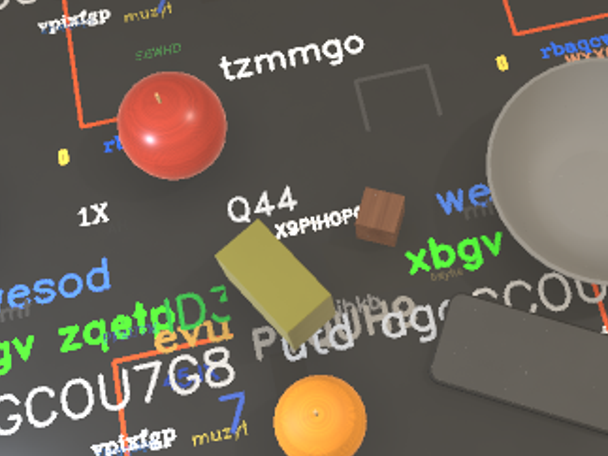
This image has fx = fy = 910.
- Please report the distance between the lens and pixel (533, 53).
- It's about 72.9 cm away.
- Distance of the phone at (537, 364) from the lens?
- Roughly 63.1 cm from the viewpoint.
- Depth reading at the block at (277, 283)?
- Around 62.7 cm.
